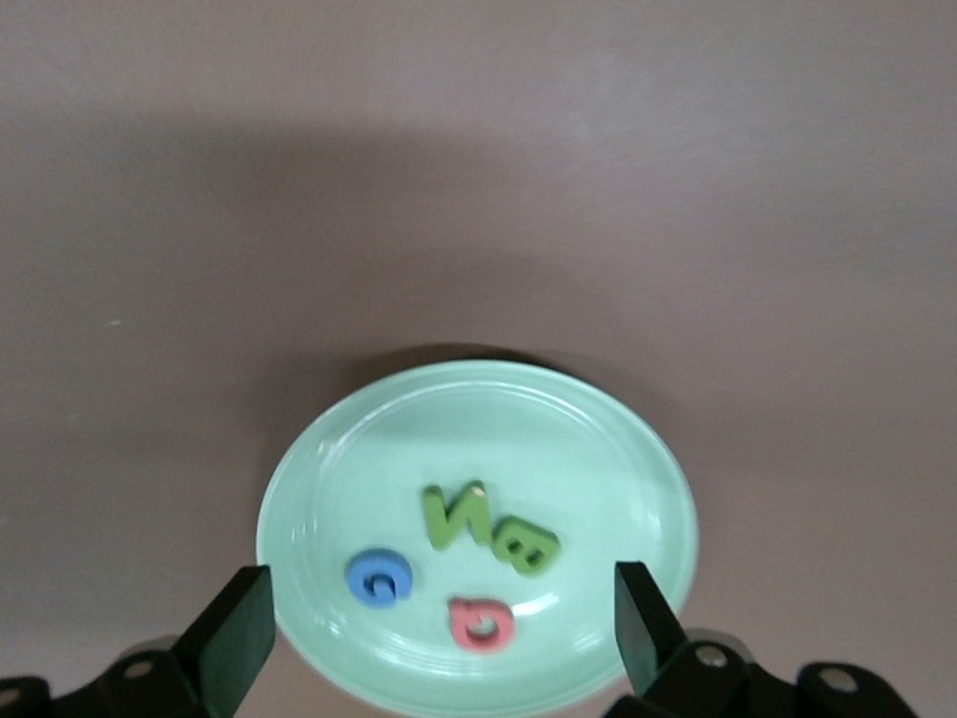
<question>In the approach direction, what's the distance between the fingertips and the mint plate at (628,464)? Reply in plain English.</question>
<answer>Moving straight along its axis, the tool tip reaches the level of the mint plate at (628,464) after 4.1 in.</answer>
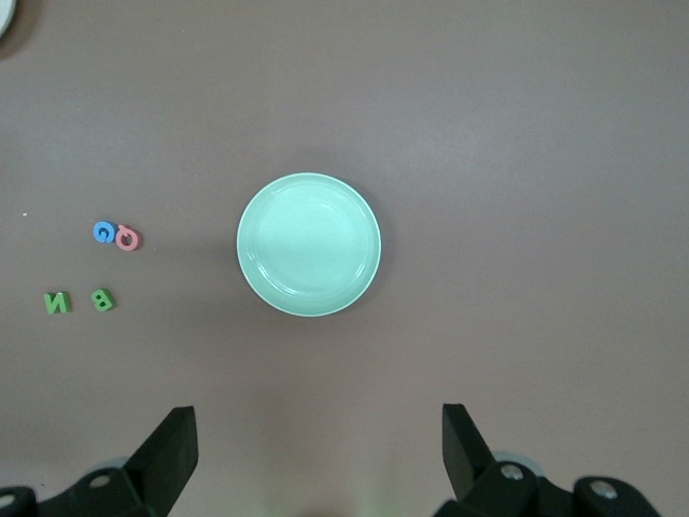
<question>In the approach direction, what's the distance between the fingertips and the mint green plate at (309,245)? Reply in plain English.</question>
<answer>Moving straight along its axis, the tool tip reaches the level of the mint green plate at (309,245) after 17.1 in.</answer>
